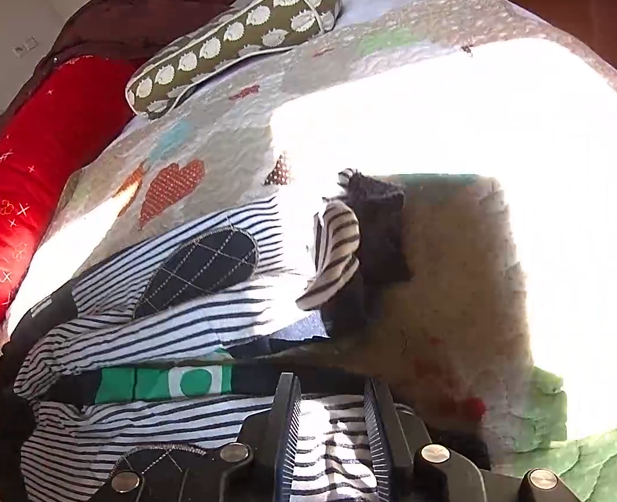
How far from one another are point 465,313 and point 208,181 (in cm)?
24.5

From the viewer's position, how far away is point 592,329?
10.5cm

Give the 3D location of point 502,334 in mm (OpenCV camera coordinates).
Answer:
(76, 31, 124)

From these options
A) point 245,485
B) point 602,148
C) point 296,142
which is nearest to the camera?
point 245,485

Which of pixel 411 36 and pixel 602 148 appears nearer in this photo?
pixel 602 148

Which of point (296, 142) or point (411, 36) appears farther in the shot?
point (411, 36)

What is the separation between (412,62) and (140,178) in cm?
32.9

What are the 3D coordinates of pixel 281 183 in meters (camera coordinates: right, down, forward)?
(-0.019, -0.048, 0.253)

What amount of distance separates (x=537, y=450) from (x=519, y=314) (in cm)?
5.5

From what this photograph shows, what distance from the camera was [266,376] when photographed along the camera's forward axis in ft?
0.489

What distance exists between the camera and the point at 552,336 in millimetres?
113

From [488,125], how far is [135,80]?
57.8 centimetres

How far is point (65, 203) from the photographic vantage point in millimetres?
569

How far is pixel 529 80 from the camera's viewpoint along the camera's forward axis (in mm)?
202

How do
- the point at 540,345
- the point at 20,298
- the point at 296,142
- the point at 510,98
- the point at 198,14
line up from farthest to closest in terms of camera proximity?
the point at 198,14, the point at 20,298, the point at 296,142, the point at 510,98, the point at 540,345

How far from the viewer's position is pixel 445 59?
0.269m

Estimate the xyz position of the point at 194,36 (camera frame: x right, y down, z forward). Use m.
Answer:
(-0.201, -0.379, 0.525)

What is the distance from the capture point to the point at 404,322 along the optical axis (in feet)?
0.469

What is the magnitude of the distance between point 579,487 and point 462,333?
79mm

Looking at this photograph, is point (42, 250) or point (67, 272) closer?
point (67, 272)

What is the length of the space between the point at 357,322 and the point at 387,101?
0.631 feet

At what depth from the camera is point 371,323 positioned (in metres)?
0.148

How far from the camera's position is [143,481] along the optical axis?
0.199 feet
